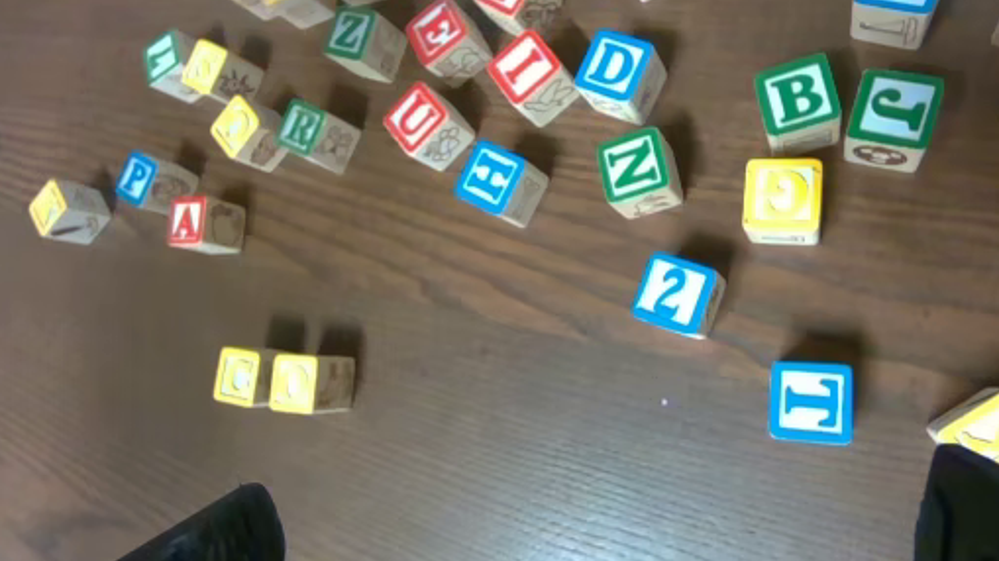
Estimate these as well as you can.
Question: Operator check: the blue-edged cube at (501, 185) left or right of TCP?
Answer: left

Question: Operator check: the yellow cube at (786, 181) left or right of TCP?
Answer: right

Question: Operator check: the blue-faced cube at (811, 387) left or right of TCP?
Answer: right

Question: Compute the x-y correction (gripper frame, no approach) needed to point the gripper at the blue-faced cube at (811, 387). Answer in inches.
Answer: right: 3.5 inches, then down: 2.6 inches

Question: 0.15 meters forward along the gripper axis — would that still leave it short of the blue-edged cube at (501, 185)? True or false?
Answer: true

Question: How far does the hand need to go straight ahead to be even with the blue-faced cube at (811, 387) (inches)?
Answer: approximately 5.4 inches

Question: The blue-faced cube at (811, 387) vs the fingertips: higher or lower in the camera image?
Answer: higher

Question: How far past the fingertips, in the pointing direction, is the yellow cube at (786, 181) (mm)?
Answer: approximately 183 millimeters

